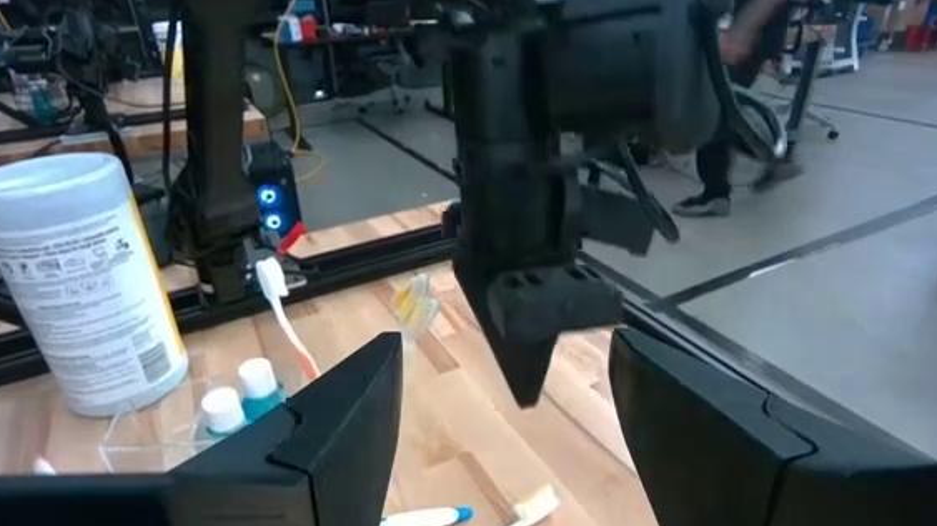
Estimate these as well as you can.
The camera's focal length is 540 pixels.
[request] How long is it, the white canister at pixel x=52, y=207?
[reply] Around 22.7 cm
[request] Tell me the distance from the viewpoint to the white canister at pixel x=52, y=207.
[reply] Around 39.6 cm
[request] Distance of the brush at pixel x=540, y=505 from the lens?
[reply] Around 38.6 cm
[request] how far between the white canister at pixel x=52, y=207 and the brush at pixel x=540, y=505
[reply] Around 41.8 cm
